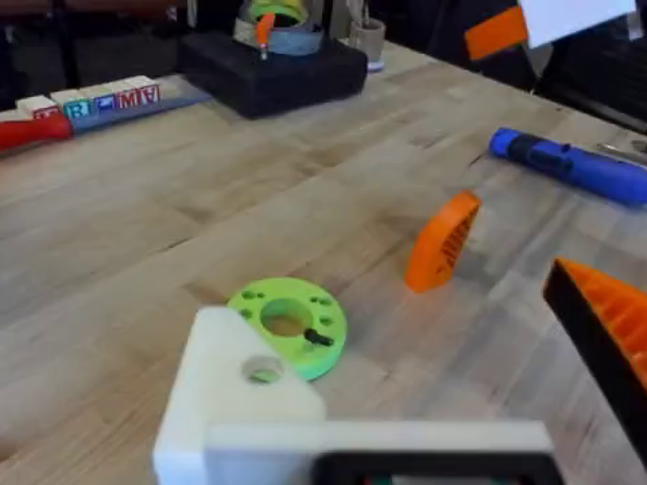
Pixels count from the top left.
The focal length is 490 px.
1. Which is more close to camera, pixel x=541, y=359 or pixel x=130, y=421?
Pixel x=130, y=421.
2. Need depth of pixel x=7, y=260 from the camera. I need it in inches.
15.1 inches.
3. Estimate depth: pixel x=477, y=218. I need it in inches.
20.9 inches.
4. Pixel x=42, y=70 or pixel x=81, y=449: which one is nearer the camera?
Pixel x=81, y=449.
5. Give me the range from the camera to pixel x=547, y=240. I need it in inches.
20.4 inches.
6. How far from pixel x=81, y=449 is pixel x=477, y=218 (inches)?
16.6 inches.
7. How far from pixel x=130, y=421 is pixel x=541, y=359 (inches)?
11.8 inches.
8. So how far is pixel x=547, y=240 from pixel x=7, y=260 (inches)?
19.8 inches.
